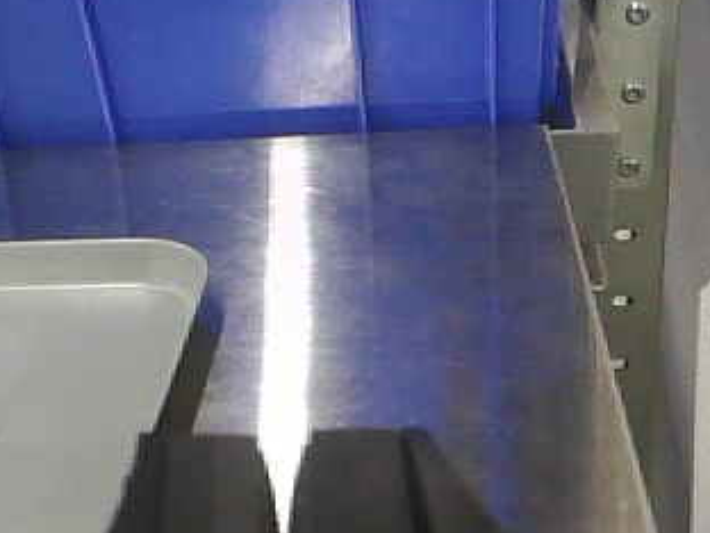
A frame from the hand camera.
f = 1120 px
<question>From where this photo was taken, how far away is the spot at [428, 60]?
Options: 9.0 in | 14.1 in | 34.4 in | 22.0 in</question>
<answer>22.0 in</answer>
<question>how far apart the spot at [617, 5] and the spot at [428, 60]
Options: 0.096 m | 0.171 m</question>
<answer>0.171 m</answer>
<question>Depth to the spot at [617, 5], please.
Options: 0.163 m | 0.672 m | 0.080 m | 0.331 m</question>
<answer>0.672 m</answer>
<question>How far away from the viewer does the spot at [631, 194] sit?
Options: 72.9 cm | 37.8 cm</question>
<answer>72.9 cm</answer>
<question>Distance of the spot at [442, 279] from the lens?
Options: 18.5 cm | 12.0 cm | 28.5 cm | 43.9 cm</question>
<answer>43.9 cm</answer>
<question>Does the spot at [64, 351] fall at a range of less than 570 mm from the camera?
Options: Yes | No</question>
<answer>Yes</answer>
